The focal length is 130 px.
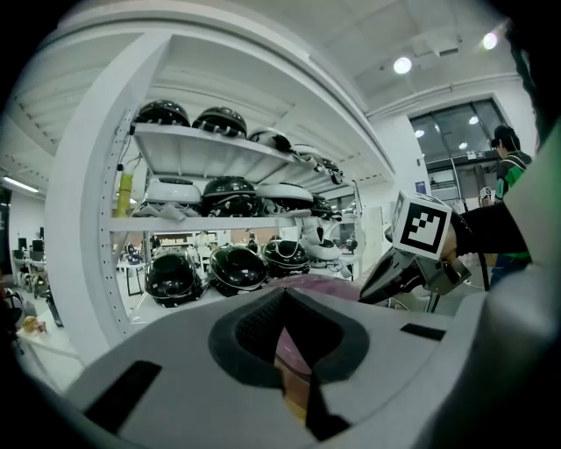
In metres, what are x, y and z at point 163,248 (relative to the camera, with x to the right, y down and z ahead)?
(-4.220, 0.920, 3.720)

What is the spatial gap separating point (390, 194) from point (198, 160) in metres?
4.648

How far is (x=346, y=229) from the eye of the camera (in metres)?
4.565

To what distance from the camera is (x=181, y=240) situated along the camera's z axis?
4155 millimetres

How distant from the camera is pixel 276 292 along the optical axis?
9.4 centimetres

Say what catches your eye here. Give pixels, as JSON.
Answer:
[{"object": "lid", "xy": [308, 285]}, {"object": "person", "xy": [508, 163]}]

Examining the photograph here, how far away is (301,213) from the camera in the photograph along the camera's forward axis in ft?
2.578

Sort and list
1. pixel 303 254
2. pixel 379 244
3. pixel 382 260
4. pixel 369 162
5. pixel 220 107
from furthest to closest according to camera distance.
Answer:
pixel 379 244, pixel 369 162, pixel 303 254, pixel 220 107, pixel 382 260

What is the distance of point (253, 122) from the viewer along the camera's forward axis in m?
1.595

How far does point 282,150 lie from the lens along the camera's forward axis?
30.39 inches

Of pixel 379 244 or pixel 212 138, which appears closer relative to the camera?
pixel 212 138

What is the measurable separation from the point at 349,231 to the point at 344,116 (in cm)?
391.5

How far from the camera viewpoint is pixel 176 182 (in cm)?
48.9

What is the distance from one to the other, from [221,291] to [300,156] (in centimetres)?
101.8

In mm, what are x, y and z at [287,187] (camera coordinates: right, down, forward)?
(27, -216, 787)

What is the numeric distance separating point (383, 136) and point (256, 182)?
15.663ft

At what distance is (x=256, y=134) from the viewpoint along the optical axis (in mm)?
768

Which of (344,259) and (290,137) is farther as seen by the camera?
(290,137)
